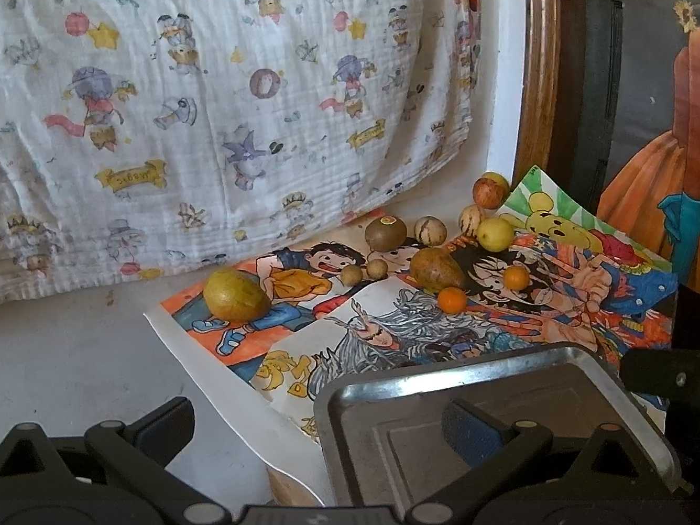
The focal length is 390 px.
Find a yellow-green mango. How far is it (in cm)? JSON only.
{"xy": [235, 301], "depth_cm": 39.0}
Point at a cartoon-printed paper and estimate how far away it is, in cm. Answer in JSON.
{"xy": [550, 304], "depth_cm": 44.4}
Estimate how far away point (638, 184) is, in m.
0.667
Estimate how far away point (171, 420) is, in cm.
11.6
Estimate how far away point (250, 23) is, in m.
0.326
